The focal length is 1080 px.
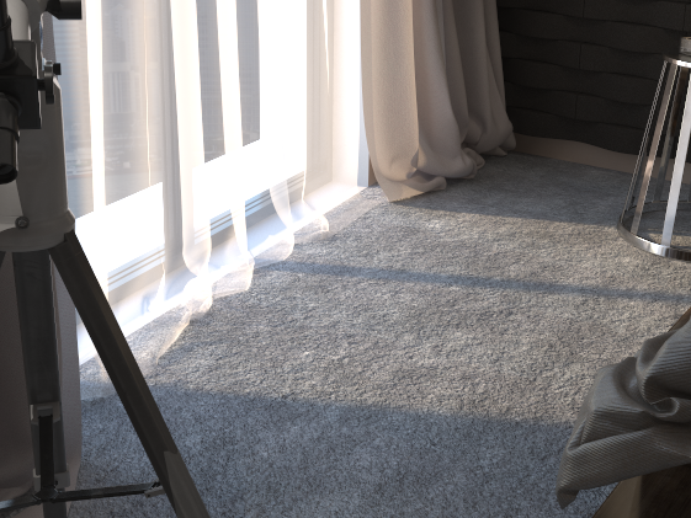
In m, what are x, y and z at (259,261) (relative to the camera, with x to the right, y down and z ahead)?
(-0.24, 0.00, 3.23)

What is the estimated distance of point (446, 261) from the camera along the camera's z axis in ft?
10.7

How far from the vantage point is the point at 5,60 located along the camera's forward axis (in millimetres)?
851

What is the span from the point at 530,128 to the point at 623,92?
0.44 metres

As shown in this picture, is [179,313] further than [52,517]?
Yes

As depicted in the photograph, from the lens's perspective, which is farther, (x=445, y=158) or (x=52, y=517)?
(x=445, y=158)

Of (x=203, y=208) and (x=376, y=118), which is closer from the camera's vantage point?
(x=203, y=208)

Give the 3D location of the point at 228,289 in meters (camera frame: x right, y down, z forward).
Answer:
(-0.31, 0.08, 3.04)

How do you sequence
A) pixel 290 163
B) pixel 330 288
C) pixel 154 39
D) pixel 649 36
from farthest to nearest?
pixel 649 36 → pixel 290 163 → pixel 330 288 → pixel 154 39

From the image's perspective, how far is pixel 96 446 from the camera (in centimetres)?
231

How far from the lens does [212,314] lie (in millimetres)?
2900

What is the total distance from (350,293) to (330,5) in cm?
95

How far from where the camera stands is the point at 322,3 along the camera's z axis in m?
3.23

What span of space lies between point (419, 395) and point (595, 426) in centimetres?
67

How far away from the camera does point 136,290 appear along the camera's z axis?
2.71m

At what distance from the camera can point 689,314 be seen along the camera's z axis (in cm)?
225

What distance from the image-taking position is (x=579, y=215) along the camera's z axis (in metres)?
3.66

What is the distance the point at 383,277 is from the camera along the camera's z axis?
313 centimetres

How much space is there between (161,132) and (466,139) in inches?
67.9

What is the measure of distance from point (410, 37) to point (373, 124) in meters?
0.32

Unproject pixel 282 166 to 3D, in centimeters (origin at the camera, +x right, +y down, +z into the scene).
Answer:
(-17, -26, 311)

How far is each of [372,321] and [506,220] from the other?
929mm

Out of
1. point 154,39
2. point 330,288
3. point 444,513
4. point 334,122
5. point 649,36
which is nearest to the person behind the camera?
point 444,513
